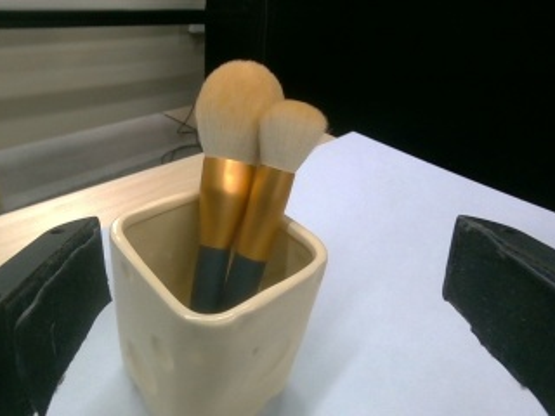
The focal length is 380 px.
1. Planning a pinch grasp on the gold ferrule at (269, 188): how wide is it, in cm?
Looks like 1.8cm.
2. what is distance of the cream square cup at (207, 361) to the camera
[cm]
14.4cm.
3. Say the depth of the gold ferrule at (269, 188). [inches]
7.0in or so.
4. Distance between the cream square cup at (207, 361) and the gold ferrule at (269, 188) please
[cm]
Straight line: 8.1cm.
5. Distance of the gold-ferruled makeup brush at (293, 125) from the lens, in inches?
Its depth is about 6.6in.
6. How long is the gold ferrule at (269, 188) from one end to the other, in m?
Around 0.045m, longest side.
